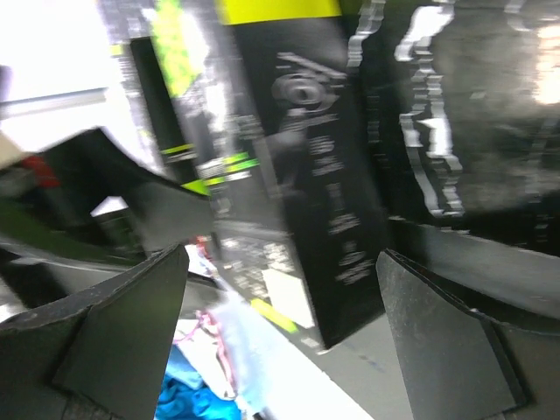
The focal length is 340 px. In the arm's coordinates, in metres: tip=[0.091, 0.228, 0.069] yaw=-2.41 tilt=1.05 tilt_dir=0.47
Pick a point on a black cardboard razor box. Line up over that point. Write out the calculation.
Black cardboard razor box: at (302, 234)
Spot straight below the gripper: (283, 256)
Gap right in the picture ≈ 0.005 m
Gap up in the picture ≈ 0.013 m
Picture right, in the arm's axes = (cos(yaw), sin(yaw)) = (cos(-2.41), sin(-2.41)) = (-0.744, -0.668)
Picture up, in the arm's axes = (-sin(yaw), cos(yaw)) = (0.668, -0.744)
Move = gap right × picture right + gap up × picture up = 0.005 × (-0.744, -0.668) + 0.013 × (0.668, -0.744) = (0.005, -0.013) m
Target = tip + move = (0.091, 0.228) + (0.005, -0.013) = (0.096, 0.215) m
Distance to move = √(0.005² + (-0.013)²) = 0.014 m
Already lined up (within 0.02 m)? 0.014 < 0.02, so yes
